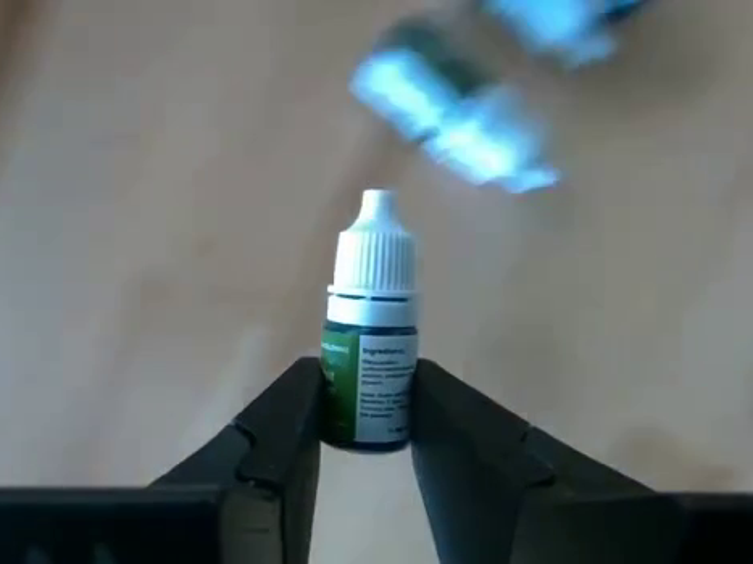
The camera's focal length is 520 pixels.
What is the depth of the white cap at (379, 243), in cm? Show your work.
Real size: about 1.3 cm
Endpoints: (339, 243), (413, 243)
Apparent size = 413 - 339 = 74 px
Depth = focal length * real size / apparent size = 520 * 1.3 / 74 = 9.1 cm
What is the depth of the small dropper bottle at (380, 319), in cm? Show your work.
Real size: about 1.6 cm
Endpoints: (328, 319), (416, 319)
Apparent size = 416 - 328 = 88 px
Depth = focal length * real size / apparent size = 520 * 1.6 / 88 = 9.5 cm
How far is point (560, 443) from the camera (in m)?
0.07
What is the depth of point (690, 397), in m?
0.13
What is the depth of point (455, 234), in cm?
13.2
